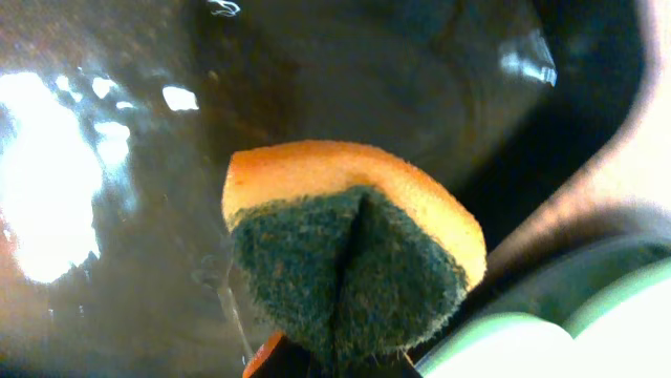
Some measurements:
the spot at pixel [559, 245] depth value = 9.4 in
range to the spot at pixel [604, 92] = 5.5 in
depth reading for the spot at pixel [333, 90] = 4.9 in
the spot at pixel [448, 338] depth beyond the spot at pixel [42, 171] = 5.0 in
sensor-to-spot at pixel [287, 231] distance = 2.5 in
